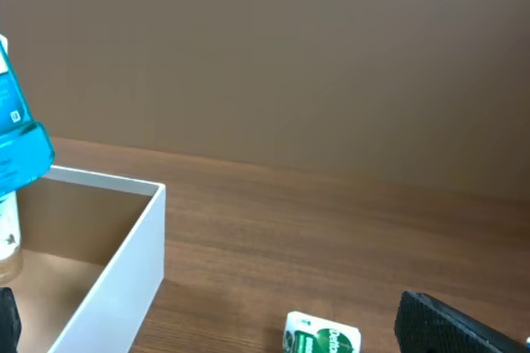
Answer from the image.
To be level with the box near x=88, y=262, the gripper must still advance 9 in.
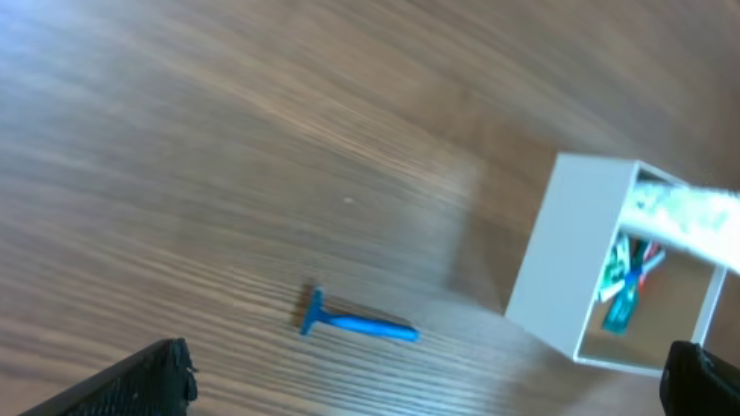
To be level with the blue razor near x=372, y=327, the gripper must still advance 10 in.
